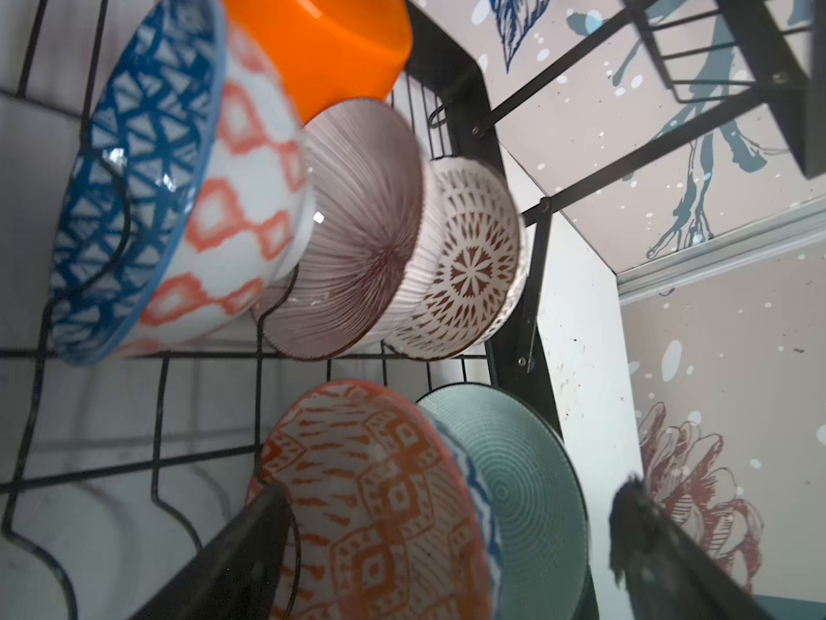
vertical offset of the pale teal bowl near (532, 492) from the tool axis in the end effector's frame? down by 7.8 cm
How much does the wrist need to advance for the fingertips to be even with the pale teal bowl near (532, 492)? 6.0 cm
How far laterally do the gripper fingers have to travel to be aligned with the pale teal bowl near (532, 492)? right by 3.9 cm
